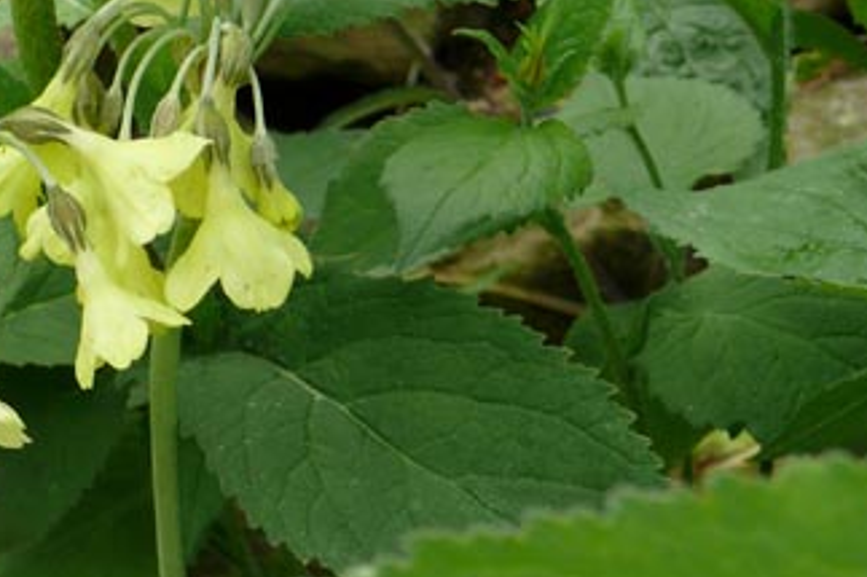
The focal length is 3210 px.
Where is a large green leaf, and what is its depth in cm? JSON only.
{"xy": [403, 422], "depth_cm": 88.4}
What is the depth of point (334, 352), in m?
0.902
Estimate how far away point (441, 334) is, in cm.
89.1
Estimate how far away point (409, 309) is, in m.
0.899
